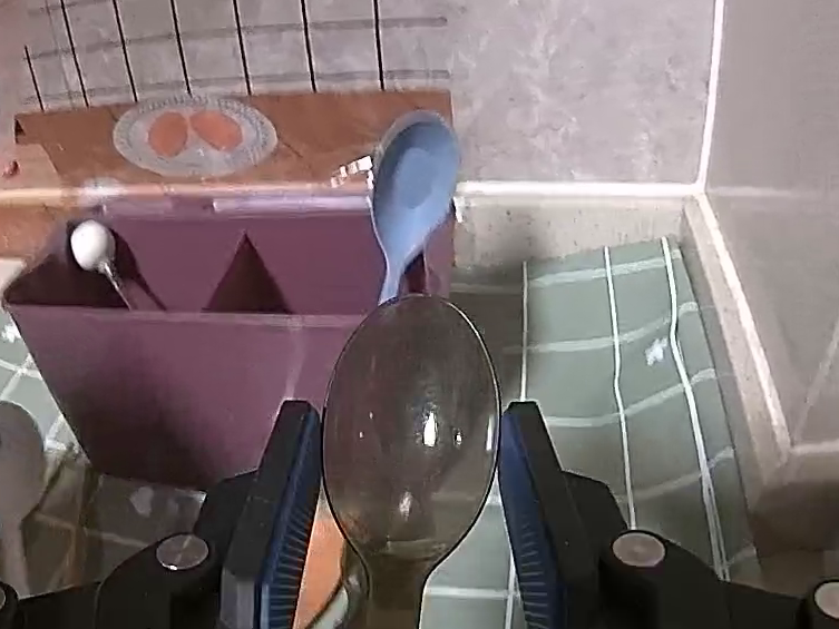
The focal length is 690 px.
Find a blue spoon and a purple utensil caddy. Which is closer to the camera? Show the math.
Blue spoon: at (416, 158), depth ≈ 27.9 cm
Purple utensil caddy: at (193, 344), depth ≈ 24.8 cm
Compare the depths: 24.8 < 27.9
Closer to the camera: purple utensil caddy
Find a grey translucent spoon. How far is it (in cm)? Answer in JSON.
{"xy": [410, 440], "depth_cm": 11.8}
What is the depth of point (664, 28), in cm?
33.7
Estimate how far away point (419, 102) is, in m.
0.384
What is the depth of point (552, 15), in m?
0.344
